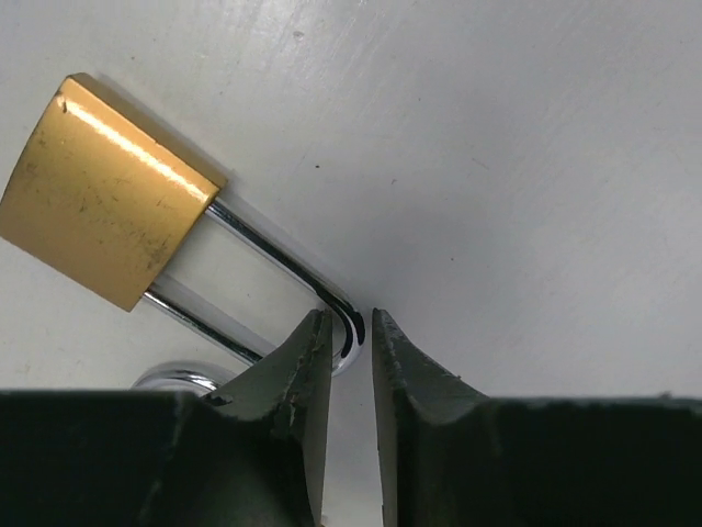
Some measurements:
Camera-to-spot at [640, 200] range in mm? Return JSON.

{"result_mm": 126}

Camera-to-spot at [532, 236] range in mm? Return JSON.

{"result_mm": 133}

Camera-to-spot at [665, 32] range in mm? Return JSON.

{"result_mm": 105}

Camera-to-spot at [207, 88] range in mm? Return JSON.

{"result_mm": 116}

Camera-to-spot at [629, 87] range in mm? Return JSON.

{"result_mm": 111}

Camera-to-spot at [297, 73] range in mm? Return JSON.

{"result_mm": 113}

